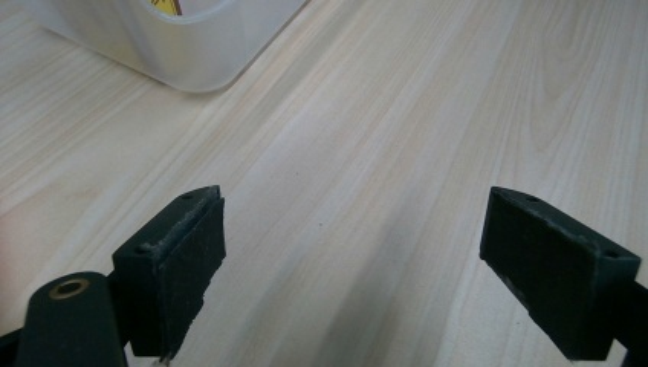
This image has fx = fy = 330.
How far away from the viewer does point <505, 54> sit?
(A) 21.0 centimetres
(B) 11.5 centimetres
A
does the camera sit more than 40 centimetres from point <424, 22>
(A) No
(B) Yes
A
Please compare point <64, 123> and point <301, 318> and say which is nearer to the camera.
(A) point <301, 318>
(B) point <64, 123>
A
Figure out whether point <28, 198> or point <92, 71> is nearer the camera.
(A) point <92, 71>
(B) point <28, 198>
B
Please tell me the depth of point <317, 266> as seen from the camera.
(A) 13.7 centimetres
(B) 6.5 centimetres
A
